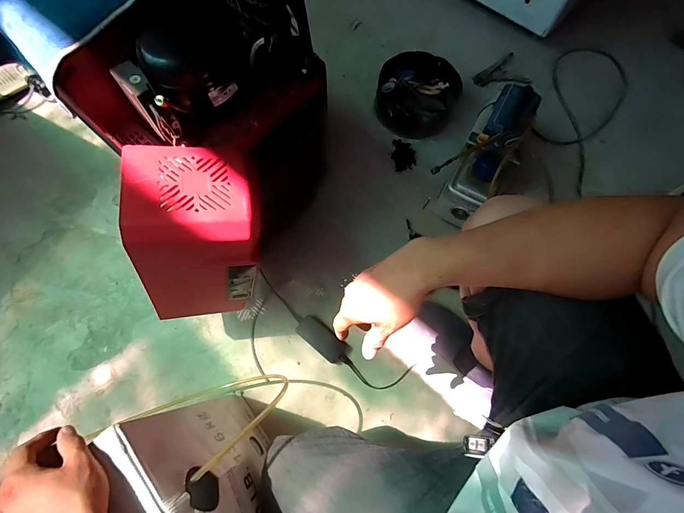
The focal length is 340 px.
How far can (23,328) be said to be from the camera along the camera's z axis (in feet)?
2.704

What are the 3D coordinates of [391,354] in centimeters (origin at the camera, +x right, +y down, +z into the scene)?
(11.9, 23.4, 81.3)

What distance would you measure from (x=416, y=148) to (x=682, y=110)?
0.756 meters

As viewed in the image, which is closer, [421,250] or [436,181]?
[421,250]

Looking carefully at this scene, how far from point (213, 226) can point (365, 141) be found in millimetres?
641

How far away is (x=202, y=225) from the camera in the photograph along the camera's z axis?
1.492 ft

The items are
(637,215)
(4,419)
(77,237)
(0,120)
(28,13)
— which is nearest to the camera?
(637,215)

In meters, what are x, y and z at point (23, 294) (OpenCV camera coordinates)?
(-0.805, 0.096, 0.858)

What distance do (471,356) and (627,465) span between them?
50.8 cm

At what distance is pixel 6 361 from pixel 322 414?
0.768 meters

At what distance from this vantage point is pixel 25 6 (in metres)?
0.425

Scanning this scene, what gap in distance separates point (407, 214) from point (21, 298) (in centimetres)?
101.2

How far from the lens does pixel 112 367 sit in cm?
79.9

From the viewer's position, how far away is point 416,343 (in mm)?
814

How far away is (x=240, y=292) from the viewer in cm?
64.4

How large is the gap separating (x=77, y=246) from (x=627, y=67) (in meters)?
1.727

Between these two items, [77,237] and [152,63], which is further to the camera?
[77,237]

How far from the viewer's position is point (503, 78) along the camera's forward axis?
1.067 meters

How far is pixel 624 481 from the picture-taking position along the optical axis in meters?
0.190

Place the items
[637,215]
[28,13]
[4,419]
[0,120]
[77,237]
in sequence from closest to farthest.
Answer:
[637,215], [28,13], [4,419], [77,237], [0,120]

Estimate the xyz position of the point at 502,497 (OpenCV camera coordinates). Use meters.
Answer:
(0.143, 0.215, 0.302)

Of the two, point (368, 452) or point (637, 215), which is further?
point (368, 452)

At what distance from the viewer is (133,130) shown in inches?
20.97
